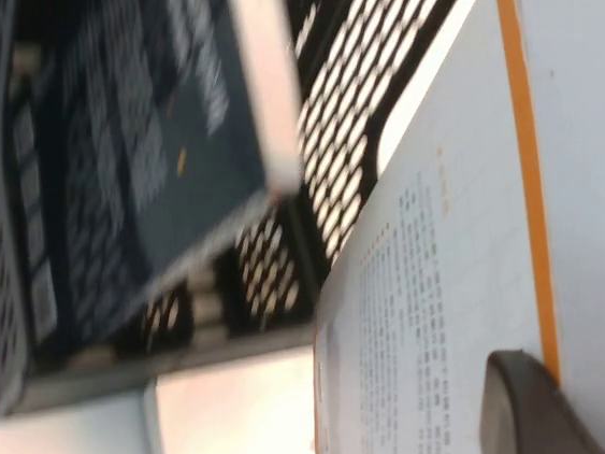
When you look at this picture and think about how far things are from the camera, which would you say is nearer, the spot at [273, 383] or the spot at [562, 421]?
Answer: the spot at [562, 421]
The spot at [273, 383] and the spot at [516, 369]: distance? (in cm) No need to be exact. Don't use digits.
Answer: thirty-seven centimetres
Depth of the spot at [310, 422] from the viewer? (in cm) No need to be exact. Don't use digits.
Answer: forty-five centimetres
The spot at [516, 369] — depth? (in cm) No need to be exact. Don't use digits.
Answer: ten centimetres
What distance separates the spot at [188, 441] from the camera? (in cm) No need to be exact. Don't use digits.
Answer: forty-one centimetres
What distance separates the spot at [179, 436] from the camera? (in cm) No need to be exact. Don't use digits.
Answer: forty-one centimetres
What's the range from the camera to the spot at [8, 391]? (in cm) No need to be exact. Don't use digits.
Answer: thirty-seven centimetres
